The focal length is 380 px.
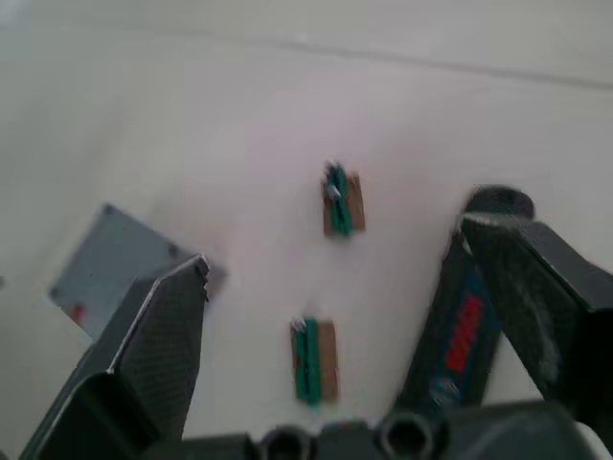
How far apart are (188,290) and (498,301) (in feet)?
0.23

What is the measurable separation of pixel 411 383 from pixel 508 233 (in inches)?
5.37

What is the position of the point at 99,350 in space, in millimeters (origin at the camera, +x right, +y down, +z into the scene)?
(-34, 20, 63)

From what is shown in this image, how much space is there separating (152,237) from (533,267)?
0.640 ft

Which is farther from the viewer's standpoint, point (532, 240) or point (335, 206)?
point (335, 206)

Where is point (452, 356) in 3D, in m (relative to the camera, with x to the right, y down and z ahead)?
(0.074, 0.063, 0.185)

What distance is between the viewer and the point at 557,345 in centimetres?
6.5

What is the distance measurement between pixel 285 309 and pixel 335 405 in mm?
62

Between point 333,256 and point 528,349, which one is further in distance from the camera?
point 333,256

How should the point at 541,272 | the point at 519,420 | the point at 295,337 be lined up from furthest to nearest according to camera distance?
the point at 295,337 → the point at 541,272 → the point at 519,420

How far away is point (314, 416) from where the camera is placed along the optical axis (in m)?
0.20

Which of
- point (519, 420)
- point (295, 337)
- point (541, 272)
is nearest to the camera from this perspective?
point (519, 420)

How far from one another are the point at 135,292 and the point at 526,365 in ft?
0.26

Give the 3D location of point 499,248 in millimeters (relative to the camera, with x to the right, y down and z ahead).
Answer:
(43, 4, 81)

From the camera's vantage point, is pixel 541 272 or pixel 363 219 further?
pixel 363 219

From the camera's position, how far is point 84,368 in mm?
60

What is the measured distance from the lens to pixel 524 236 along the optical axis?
75mm

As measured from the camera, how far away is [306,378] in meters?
0.21

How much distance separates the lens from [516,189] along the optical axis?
0.730ft

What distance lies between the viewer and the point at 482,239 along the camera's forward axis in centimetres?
8.9

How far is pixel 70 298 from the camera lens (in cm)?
21.5

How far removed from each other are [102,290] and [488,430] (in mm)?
214

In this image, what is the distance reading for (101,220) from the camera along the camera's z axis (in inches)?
9.05
